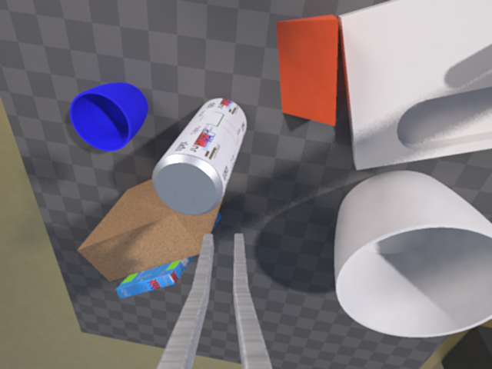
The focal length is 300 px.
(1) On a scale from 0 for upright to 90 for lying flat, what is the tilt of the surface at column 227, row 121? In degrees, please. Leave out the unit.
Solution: 0
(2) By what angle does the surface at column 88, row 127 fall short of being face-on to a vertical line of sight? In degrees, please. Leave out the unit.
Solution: 88
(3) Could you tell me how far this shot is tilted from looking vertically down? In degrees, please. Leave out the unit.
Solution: 34
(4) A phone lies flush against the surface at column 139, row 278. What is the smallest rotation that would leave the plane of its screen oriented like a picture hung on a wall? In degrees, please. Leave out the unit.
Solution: 13
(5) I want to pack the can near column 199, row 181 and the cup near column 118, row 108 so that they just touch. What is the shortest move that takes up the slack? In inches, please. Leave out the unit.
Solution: 2
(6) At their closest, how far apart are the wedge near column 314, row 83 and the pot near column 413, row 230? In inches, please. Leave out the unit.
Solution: 3
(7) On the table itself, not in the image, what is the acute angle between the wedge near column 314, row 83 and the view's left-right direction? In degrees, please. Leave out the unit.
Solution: 83
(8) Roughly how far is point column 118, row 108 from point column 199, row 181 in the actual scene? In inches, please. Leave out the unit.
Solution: 7
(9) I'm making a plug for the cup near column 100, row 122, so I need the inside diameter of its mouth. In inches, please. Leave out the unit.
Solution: 2
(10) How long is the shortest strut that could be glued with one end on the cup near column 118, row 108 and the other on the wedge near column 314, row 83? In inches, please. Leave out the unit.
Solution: 6
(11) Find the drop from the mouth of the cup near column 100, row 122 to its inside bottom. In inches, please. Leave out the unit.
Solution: 2
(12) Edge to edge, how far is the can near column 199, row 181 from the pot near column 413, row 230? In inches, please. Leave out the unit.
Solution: 5
